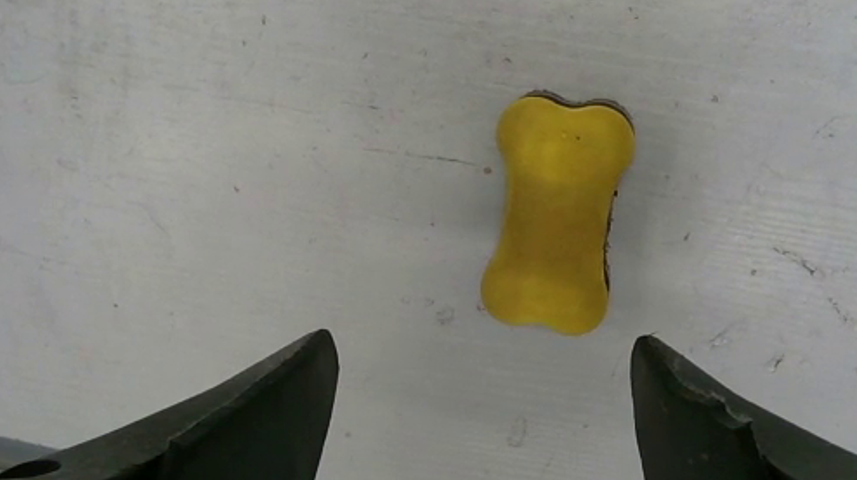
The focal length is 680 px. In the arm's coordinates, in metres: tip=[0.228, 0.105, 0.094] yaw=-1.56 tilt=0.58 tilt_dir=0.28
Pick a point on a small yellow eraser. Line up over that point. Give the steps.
Small yellow eraser: at (566, 151)
Going straight down, the gripper lands at: (527, 259)
Offset right in the picture ≈ 0.010 m
Offset up in the picture ≈ 0.033 m
Picture right, in the arm's axes = (cos(yaw), sin(yaw)) = (cos(-1.56), sin(-1.56)) = (0.011, -1.000)
Picture up, in the arm's axes = (-sin(yaw), cos(yaw)) = (1.000, 0.011)
Move = offset right · picture right + offset up · picture up = 0.010 · (0.011, -1.000) + 0.033 · (1.000, 0.011) = (0.033, -0.010) m
Goal = tip + move = (0.228, 0.105) + (0.033, -0.010) = (0.261, 0.095) m
Length of the move = √(0.033² + (-0.010)²) = 0.034 m
Lined up already (within 0.02 m)? 0.034 ≥ 0.02, so no
